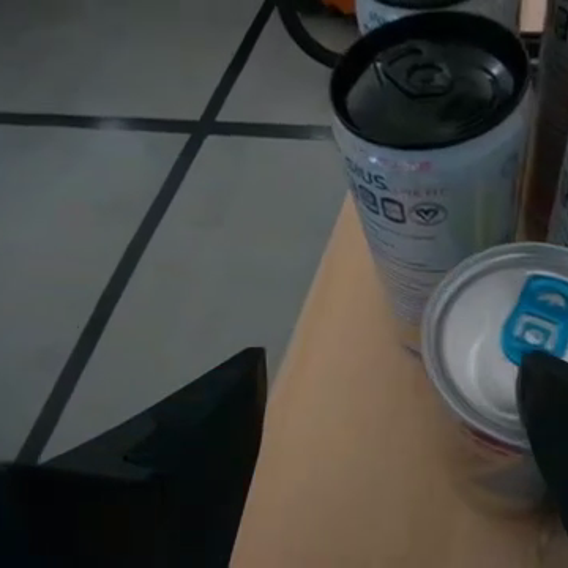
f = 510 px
fingertip-to-silver-topped can located at [530, 298] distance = 3.6 cm
